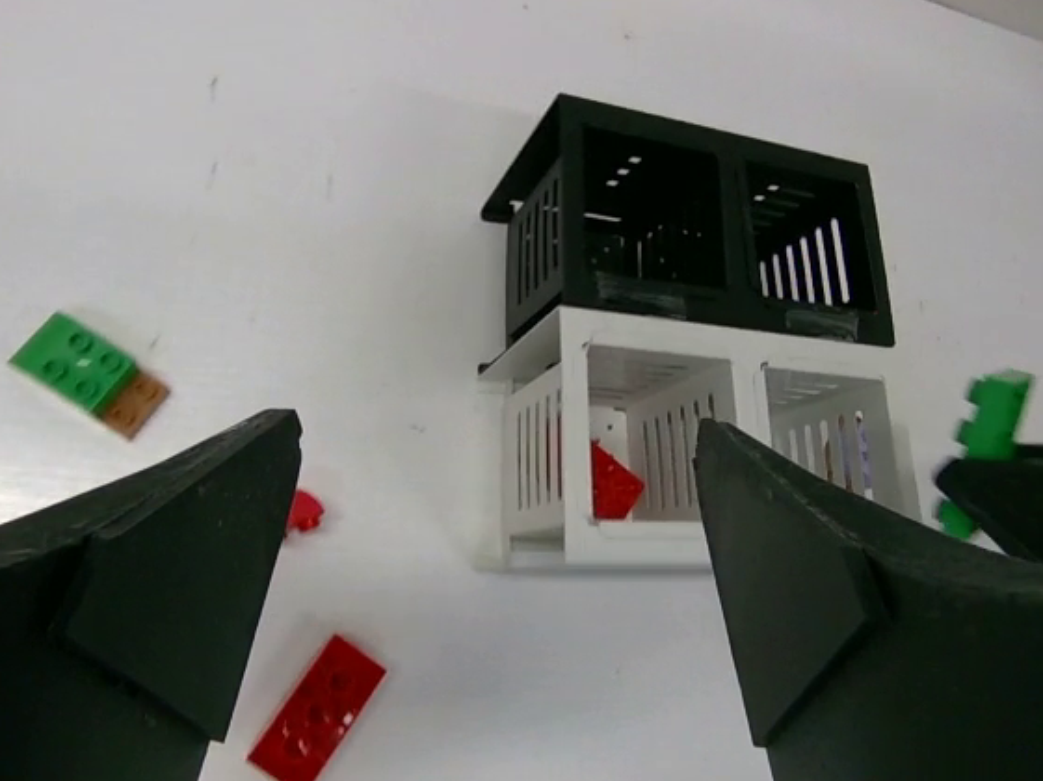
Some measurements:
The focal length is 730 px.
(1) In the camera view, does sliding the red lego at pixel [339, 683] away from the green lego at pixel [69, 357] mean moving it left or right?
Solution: right
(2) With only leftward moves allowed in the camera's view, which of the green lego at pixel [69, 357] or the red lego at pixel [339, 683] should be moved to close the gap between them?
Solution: the red lego
